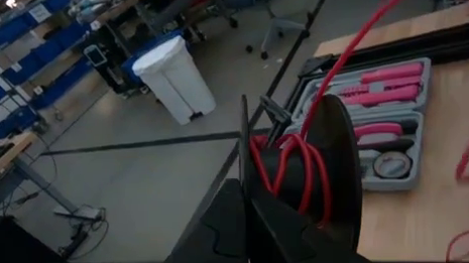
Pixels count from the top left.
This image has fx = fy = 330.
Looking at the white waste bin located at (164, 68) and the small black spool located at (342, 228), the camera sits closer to the small black spool.
